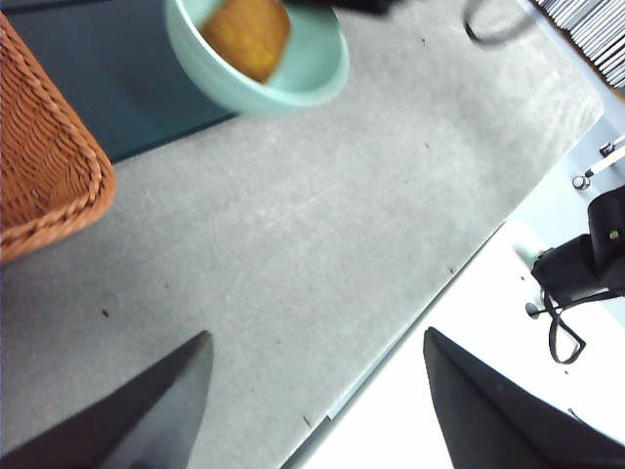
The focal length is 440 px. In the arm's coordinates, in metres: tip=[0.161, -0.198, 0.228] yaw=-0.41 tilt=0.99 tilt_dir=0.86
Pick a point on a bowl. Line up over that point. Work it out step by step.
Bowl: at (309, 77)
Where the gripper would land: (191, 444)
Offset right in the image ~ 0.036 m
Offset up in the image ~ 0.252 m
Image right, in the arm's axes = (cos(yaw), sin(yaw)) = (cos(-0.41), sin(-0.41)) = (0.917, -0.399)
Image up, in the arm's axes = (-sin(yaw), cos(yaw)) = (0.399, 0.917)
Move = offset right * image right + offset up * image up = 0.036 * (0.917, -0.399) + 0.252 * (0.399, 0.917) = (0.134, 0.217) m
Target = tip + move = (0.161, -0.198) + (0.134, 0.217) = (0.295, 0.019) m
Length of the move = sqrt(0.134**2 + 0.217**2) = 0.255 m
Lined up already (within 0.02 m)? 0.255 >= 0.02, so no
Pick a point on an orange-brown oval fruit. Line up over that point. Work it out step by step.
Orange-brown oval fruit: at (246, 31)
Where the gripper would land: (191, 444)
Offset right in the image ~ -0.020 m, after correcting for the viewing angle (in raw pixels, the point is right of the landing spot)
Offset up in the image ~ 0.249 m
Image right, in the arm's axes = (cos(yaw), sin(yaw)) = (cos(-0.41), sin(-0.41)) = (0.917, -0.399)
Image up, in the arm's axes = (-sin(yaw), cos(yaw)) = (0.399, 0.917)
Move = offset right * image right + offset up * image up = -0.020 * (0.917, -0.399) + 0.249 * (0.399, 0.917) = (0.081, 0.236) m
Target = tip + move = (0.161, -0.198) + (0.081, 0.236) = (0.242, 0.038) m
Length of the move = sqrt(0.081**2 + 0.236**2) = 0.250 m
Lined up already (within 0.02 m)? 0.250 >= 0.02, so no
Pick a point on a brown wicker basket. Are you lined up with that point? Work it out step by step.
Brown wicker basket: at (57, 185)
Where the gripper would land: (191, 444)
Offset right in the image ~ -0.114 m
Offset up in the image ~ 0.142 m
Image right, in the arm's axes = (cos(yaw), sin(yaw)) = (cos(-0.41), sin(-0.41)) = (0.917, -0.399)
Image up, in the arm's axes = (-sin(yaw), cos(yaw)) = (0.399, 0.917)
Move = offset right * image right + offset up * image up = -0.114 * (0.917, -0.399) + 0.142 * (0.399, 0.917) = (-0.048, 0.176) m
Target = tip + move = (0.161, -0.198) + (-0.048, 0.176) = (0.113, -0.022) m
Length of the move = sqrt((-0.048)**2 + 0.176**2) = 0.182 m
Lined up (within 0.02 m)? 0.182 >= 0.02, so no
